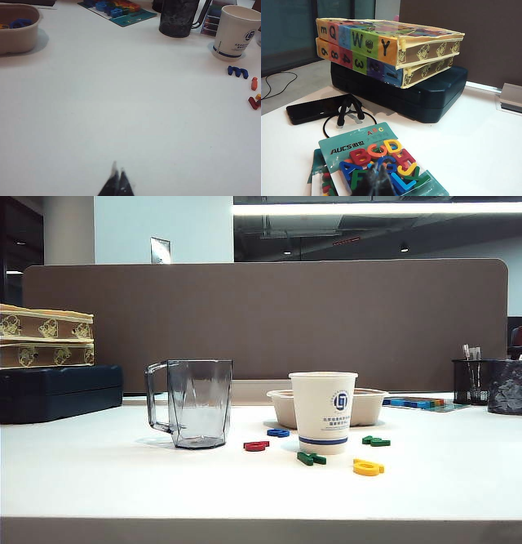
Of the point at x=43, y=11 and the blue letter @ x=238, y=72, the more distant from the viewpoint is the point at x=43, y=11.
The straight-line distance between the point at x=225, y=93 and the blue letter @ x=238, y=72 is 7 centimetres.
Of the point at x=164, y=127 and the point at x=35, y=30, the more distant from the viewpoint is the point at x=35, y=30.
The camera sees the point at x=233, y=143 at a depth of 24 centimetres.
From the lens, the point at x=248, y=144 is about 24 centimetres away.
The depth of the point at x=225, y=93 minus the depth of the point at x=146, y=143 comes out to 8 centimetres.
The point at x=43, y=11 lies at a distance from the point at x=164, y=127 of about 42 centimetres.
The 3D distance between the point at x=248, y=144 and the point at x=146, y=143 comes to 12 centimetres.
